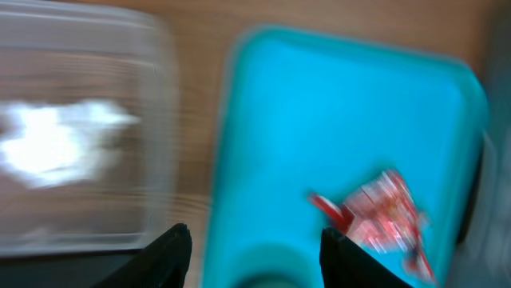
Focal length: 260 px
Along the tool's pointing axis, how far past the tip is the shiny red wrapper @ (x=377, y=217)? 17.6 centimetres
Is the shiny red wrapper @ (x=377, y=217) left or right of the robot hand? right
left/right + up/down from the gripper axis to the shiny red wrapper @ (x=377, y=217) right by 14.9 centimetres and down by 14.7 centimetres
